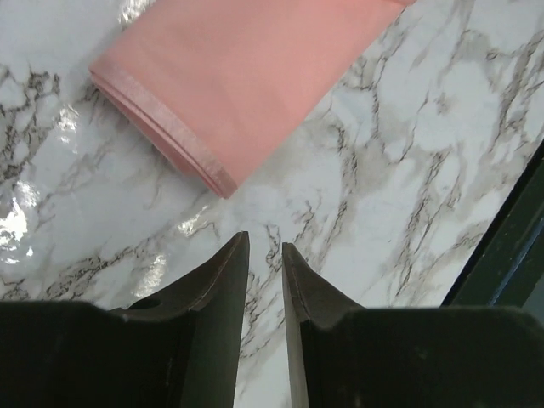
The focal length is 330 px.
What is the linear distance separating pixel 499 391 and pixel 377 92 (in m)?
0.221

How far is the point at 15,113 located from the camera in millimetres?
144

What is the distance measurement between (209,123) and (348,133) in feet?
0.346

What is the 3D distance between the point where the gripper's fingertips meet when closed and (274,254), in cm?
7.5

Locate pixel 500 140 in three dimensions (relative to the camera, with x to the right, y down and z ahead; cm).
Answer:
(20.1, -6.0, 29.4)

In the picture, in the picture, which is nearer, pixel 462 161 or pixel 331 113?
pixel 331 113

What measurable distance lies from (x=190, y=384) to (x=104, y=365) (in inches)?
1.30

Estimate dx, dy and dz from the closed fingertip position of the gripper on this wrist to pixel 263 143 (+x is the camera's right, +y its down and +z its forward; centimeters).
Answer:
(0.1, -5.2, 2.1)

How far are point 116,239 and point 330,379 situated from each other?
0.158m

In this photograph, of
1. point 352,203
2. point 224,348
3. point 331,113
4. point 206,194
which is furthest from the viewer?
point 352,203

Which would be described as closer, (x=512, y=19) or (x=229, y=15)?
(x=229, y=15)

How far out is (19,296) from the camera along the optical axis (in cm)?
16.4

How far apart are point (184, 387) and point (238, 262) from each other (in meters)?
0.075

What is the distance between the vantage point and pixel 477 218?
1.020 feet

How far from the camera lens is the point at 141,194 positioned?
17.5cm

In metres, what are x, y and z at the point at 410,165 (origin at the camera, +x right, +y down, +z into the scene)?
(0.104, -0.033, 0.254)

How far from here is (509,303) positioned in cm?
37.8

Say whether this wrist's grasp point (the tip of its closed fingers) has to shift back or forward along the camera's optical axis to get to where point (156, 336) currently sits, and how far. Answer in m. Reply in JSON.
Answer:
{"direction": "back", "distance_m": 0.098}

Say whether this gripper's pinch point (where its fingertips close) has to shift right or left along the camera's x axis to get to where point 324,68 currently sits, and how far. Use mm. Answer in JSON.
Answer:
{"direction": "right", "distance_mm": 33}

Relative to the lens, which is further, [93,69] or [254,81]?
[254,81]

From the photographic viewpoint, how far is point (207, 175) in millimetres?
156

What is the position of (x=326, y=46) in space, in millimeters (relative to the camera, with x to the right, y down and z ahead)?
(28, -85, 175)

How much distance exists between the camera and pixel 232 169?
6.41 inches

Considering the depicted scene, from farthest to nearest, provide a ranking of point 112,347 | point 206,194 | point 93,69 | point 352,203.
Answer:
point 352,203
point 206,194
point 93,69
point 112,347

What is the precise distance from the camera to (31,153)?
0.492 ft

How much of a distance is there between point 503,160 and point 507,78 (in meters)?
0.072

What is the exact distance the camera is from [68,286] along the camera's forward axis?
17.2 cm
